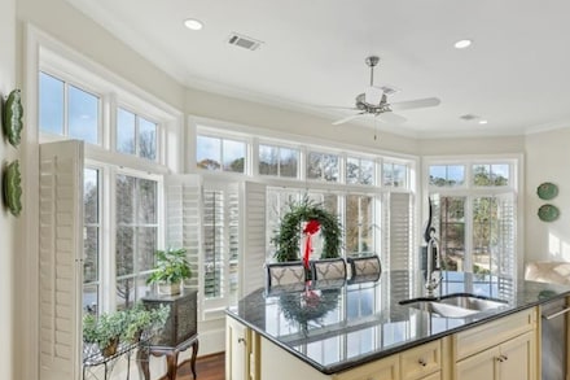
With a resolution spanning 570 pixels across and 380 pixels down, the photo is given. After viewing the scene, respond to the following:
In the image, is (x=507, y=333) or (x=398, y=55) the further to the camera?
(x=398, y=55)

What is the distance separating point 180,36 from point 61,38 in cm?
88

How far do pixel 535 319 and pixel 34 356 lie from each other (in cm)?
322

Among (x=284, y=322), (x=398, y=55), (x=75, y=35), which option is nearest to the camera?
(x=284, y=322)

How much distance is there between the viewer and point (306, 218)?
429cm

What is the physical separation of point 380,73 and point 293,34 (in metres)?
1.13

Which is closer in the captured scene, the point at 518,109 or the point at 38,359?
the point at 38,359

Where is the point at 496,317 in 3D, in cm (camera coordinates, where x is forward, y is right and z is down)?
(198, 125, 75)

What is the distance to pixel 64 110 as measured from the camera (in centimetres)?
269

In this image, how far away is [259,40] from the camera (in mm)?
3093

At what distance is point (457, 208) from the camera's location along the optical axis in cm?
592

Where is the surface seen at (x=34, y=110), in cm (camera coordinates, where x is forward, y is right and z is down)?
(228, -147, -46)

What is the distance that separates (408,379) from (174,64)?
10.9ft

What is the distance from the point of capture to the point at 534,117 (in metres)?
5.00

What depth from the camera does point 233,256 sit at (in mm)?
4084

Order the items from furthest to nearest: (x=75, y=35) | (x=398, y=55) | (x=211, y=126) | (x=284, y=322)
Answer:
(x=211, y=126) > (x=398, y=55) > (x=75, y=35) > (x=284, y=322)

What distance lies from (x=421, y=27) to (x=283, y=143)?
231 centimetres

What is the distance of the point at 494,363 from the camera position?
2.00m

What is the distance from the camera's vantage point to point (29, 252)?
2167 mm

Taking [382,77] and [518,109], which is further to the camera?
[518,109]

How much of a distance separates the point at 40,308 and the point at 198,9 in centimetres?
219

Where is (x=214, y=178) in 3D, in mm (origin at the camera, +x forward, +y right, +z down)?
(3979, -749, -116)

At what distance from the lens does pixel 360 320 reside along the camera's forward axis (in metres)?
1.96
